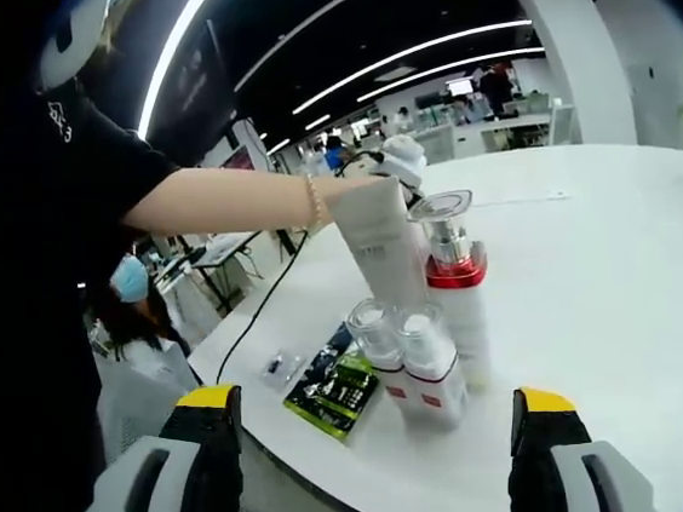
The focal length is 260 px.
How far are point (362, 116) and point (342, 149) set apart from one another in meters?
2.432

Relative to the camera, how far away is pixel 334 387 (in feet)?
0.834

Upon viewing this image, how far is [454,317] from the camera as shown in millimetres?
149

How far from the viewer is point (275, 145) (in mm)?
4927

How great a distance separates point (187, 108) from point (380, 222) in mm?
856

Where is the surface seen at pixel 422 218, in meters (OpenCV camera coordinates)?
(0.045, -0.022, 0.138)

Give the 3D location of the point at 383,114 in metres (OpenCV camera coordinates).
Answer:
(0.786, -2.937, 4.647)

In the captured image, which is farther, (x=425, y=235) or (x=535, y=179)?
(x=535, y=179)

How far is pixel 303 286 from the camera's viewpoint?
542 millimetres

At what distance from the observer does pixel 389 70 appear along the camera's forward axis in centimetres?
414.7

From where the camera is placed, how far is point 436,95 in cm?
415.5

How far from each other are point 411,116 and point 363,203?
5305 mm

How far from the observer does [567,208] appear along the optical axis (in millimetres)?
334

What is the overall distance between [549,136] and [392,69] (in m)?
4.192

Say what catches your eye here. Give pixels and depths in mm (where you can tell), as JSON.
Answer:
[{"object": "packet", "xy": [340, 387], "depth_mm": 251}, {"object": "black short sleeve", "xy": [80, 164]}, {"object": "pump bottle", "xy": [455, 278], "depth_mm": 137}, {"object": "beaded bracelet", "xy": [315, 200]}]

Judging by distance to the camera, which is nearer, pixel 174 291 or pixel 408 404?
pixel 408 404

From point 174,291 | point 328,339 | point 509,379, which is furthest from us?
point 174,291

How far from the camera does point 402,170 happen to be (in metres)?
0.357
